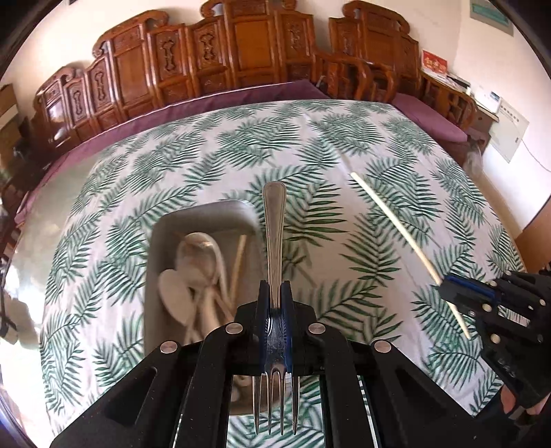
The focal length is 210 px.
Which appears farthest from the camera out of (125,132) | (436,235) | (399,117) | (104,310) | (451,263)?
(125,132)

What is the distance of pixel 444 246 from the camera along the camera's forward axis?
242mm

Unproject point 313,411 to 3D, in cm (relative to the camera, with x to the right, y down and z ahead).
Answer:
(3.6, 16.8, 14.7)

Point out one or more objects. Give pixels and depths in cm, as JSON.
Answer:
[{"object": "metal fork", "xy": [274, 221], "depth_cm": 15.2}, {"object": "grey tray", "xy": [203, 214], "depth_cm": 23.0}]

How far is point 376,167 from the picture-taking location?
1.110ft

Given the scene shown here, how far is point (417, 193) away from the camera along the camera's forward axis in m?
0.302

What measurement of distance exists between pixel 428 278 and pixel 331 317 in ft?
0.469

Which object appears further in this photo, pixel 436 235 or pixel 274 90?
pixel 274 90

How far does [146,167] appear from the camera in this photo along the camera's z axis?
36.7 cm

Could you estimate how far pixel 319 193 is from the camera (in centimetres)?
29.8

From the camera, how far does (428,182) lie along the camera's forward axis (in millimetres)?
319

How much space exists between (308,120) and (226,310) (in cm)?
43.5

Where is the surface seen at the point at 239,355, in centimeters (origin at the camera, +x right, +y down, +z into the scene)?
(-1.4, 4.6, 7.0)

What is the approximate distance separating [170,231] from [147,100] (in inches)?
45.37

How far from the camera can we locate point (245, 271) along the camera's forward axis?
0.764 feet

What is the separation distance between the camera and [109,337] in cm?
18.2

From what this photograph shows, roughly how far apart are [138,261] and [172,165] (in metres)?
0.208

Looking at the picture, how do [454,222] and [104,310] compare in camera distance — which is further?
[454,222]
